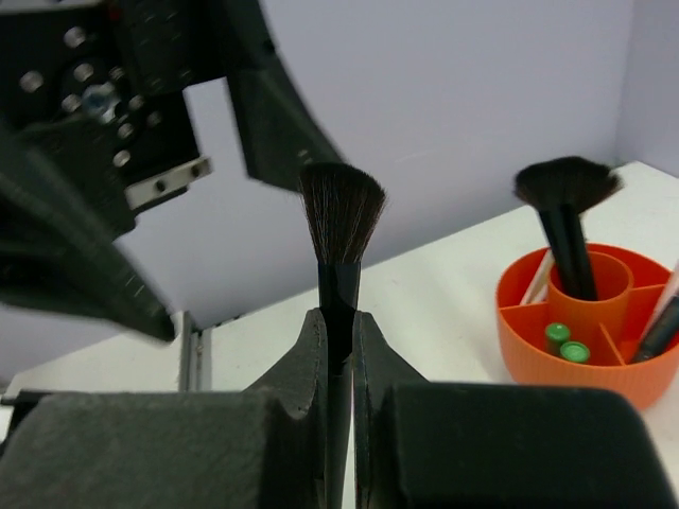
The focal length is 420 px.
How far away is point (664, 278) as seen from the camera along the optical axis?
35.2 centimetres

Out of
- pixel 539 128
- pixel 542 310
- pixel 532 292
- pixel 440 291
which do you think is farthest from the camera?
pixel 539 128

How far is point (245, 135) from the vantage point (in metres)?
0.20

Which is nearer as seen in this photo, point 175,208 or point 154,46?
point 154,46

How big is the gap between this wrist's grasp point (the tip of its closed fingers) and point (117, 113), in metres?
0.13

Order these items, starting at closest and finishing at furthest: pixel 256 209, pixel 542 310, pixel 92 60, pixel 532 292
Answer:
pixel 92 60 → pixel 542 310 → pixel 532 292 → pixel 256 209

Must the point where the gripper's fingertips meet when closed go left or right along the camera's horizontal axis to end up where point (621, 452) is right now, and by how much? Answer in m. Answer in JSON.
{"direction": "right", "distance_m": 0.023}

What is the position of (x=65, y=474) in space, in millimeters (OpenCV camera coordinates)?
(-21, 16, 31)

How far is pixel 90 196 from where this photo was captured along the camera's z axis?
0.535ft

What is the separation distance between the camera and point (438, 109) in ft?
1.85

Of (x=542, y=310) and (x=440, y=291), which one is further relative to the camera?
(x=440, y=291)

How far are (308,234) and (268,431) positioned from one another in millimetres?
583

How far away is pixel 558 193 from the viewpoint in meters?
0.34

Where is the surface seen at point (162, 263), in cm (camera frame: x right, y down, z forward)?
(-25.5, 0.8, 58.2)

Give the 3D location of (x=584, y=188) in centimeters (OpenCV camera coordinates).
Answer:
(18.8, -5.5, 32.6)

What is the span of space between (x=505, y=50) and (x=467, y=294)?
325mm

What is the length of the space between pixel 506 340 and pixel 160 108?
12.53 inches

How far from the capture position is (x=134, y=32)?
159 mm

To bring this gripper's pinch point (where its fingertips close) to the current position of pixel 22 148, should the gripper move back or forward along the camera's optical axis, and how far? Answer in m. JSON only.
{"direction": "back", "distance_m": 0.033}

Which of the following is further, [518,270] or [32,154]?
[518,270]

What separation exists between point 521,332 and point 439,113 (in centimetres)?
33.2

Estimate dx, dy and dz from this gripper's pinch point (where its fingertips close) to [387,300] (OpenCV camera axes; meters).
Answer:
(0.059, 0.034, 0.403)

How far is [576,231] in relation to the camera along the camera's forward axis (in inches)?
13.53

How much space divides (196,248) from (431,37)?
41.3 cm

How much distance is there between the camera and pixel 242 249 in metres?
0.60

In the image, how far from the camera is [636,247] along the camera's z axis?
0.51m
